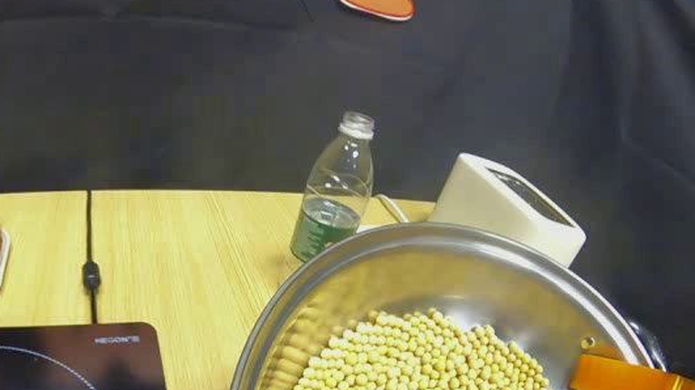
Question: From this vantage point, how far off is the steel pot at pixel 381,282? Answer in cm. Leave out the unit.
Answer: 25.2

Question: Camera-wise, the plate at pixel 0,263 or the spot at 165,148, which is closer?
Answer: plate at pixel 0,263

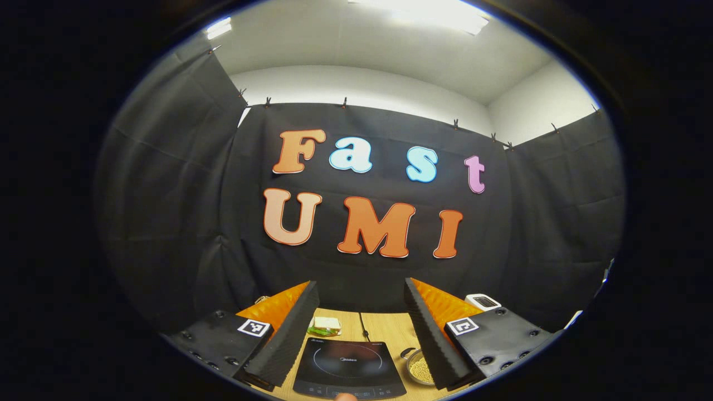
Question: From this vantage point, how far off is the spot at 225,285? Answer in cm. Leave out the unit.
Answer: 66.8

Question: Camera-wise, the spot at 267,84 or the spot at 294,200, which is closer?
Answer: spot at 294,200

